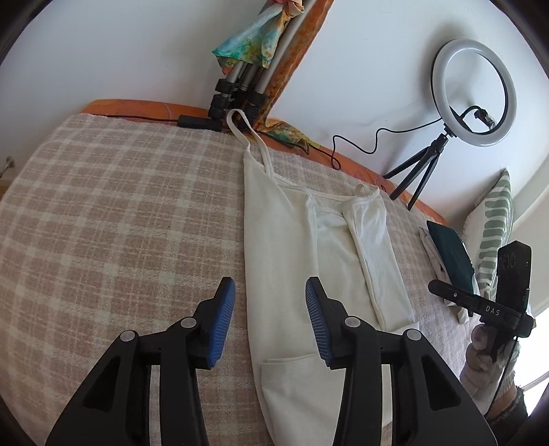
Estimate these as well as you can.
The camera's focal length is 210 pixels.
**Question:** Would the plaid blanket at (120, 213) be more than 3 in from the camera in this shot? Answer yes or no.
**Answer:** yes

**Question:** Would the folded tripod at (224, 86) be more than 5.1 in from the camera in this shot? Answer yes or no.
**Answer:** yes

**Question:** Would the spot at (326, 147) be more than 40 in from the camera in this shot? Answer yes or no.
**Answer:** no

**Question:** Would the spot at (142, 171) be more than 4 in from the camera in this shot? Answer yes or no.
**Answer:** yes

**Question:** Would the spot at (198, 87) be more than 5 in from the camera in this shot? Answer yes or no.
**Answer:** yes

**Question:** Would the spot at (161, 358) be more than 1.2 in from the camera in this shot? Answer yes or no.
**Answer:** yes

